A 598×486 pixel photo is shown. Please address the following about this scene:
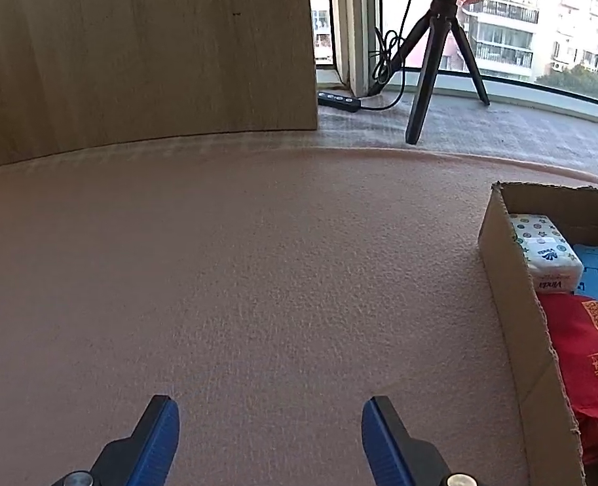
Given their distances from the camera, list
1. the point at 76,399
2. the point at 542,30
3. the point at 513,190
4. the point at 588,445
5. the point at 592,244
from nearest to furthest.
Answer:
the point at 588,445 → the point at 76,399 → the point at 513,190 → the point at 592,244 → the point at 542,30

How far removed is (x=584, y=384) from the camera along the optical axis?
17.8 centimetres

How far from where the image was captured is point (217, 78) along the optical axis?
45.6cm

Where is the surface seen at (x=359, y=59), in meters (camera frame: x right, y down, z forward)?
(0.085, -0.251, 0.509)

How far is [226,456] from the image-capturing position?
0.704ft

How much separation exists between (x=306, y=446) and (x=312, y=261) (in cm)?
15.0

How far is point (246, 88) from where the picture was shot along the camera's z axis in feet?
1.512

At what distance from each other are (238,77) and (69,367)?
36.4 centimetres

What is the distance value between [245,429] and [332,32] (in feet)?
1.732

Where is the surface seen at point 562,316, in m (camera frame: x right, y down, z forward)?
(0.178, 0.042, 0.226)

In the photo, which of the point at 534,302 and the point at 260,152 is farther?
the point at 260,152

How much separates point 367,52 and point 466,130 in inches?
6.56

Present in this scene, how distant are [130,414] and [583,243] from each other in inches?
15.87

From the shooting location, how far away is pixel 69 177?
469 millimetres

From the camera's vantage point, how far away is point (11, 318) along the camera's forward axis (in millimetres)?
304

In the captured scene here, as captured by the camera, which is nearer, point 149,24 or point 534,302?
point 534,302

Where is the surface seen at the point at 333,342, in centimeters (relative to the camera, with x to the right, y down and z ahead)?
(2.4, 6.8, 26.9)

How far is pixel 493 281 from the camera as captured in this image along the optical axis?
28.5cm

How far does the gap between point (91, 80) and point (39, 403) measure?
41.5cm

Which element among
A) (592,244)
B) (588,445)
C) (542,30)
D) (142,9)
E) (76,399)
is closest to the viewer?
(588,445)

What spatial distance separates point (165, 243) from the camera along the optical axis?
1.162ft

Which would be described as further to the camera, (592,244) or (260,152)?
(260,152)

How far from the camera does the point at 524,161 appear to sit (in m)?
0.424
